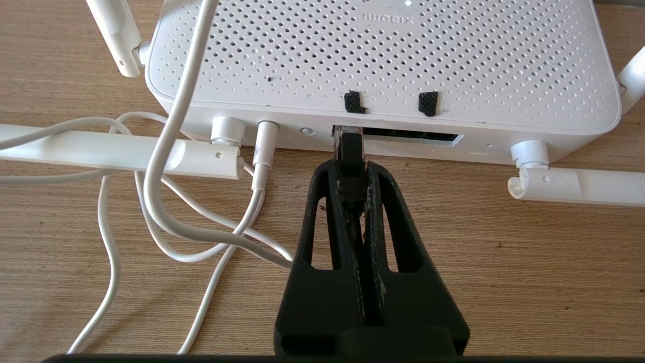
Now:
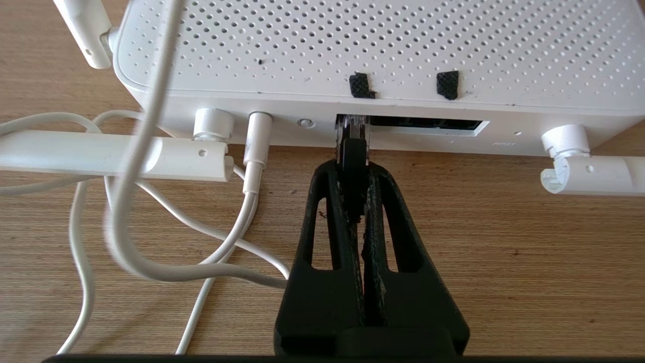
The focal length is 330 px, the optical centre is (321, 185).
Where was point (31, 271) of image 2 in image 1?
[58, 254]
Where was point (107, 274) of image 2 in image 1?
[126, 257]
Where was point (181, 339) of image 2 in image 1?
[195, 318]
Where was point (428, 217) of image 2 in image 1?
[419, 211]
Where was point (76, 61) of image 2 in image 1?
[101, 65]
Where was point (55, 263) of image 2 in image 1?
[79, 246]
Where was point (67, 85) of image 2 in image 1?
[92, 86]
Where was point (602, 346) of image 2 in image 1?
[574, 330]
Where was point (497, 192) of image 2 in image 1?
[483, 190]
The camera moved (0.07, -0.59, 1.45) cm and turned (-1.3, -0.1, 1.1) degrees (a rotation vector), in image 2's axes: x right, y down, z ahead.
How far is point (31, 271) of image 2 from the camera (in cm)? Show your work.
In image 1: (58, 254)
Lens distortion: small
Corrected for the turn = (58, 254) rotated by (1.3, 0.1, -1.1) degrees = (61, 251)
Parallax in x = 61 − 31 = 30 px
Pixels from centre = 61 − 321 = -260 px
Depth = (focal length × move right − pixels from centre × move ahead) ÷ parallax = (330 × 0.07 − (-260) × 1.45) ÷ 30 = (23.1 − (-377)) ÷ 30 = 400.1 ÷ 30 = 13.3 cm
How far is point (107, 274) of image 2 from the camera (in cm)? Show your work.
In image 1: (126, 257)
Lens distortion: small
Corrected for the turn = (126, 257) rotated by (1.3, 0.1, -1.1) degrees = (129, 253)
Parallax in x = 129 − 107 = 22 px
Pixels from centre = 129 − 321 = -192 px
Depth = (focal length × move right − pixels from centre × move ahead) ÷ parallax = (330 × 0.07 − (-192) × 1.45) ÷ 22 = (23.1 − (-278.4)) ÷ 22 = 301.5 ÷ 22 = 13.7 cm
